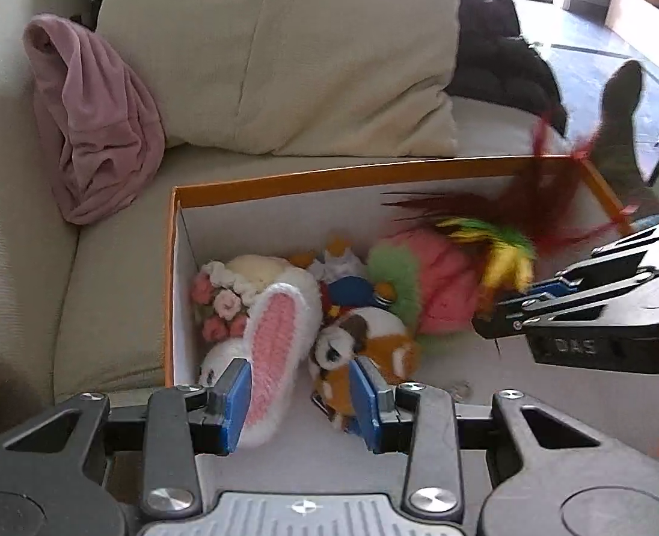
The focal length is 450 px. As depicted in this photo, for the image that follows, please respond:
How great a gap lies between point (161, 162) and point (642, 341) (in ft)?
1.41

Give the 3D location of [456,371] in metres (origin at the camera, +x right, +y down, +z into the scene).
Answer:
(0.090, 0.073, 0.303)

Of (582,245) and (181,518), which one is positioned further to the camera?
(582,245)

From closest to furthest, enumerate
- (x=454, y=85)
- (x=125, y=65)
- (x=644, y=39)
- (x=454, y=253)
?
(x=454, y=253) < (x=125, y=65) < (x=454, y=85) < (x=644, y=39)

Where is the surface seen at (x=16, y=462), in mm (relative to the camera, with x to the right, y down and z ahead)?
(-54, 34, 58)

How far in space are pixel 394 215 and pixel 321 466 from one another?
6.69 inches

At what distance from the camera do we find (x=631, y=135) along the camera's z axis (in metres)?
0.45

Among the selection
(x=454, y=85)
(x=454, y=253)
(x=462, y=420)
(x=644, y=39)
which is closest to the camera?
(x=462, y=420)

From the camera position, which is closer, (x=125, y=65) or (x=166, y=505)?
(x=166, y=505)

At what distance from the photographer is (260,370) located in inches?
8.87

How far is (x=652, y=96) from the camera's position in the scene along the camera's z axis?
1.55 meters

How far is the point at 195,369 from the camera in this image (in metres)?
0.24

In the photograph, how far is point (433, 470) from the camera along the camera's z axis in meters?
0.07

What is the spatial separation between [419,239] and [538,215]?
9.0 cm

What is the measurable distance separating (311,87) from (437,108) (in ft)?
0.45

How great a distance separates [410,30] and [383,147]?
14.2 centimetres

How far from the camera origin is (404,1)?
1.429ft

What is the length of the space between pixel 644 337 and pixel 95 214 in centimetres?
44.8

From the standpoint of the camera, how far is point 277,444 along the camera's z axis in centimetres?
26.5

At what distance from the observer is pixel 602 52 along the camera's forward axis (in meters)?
1.75

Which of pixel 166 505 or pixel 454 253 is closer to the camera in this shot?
pixel 166 505

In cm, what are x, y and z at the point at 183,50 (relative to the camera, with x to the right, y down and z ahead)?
(-14.5, -22.0, 39.8)

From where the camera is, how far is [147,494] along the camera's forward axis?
6.1 cm
